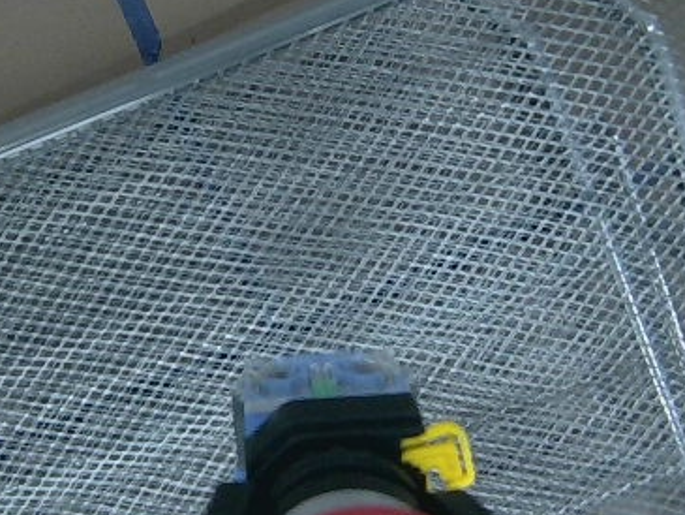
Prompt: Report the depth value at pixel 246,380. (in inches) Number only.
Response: 8.0

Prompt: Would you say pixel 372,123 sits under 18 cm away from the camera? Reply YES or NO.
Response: NO

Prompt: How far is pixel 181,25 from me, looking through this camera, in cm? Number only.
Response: 34.2

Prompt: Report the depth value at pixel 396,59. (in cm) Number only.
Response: 34.9

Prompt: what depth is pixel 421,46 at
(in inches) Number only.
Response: 13.7

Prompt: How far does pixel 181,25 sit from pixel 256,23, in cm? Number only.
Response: 3.0

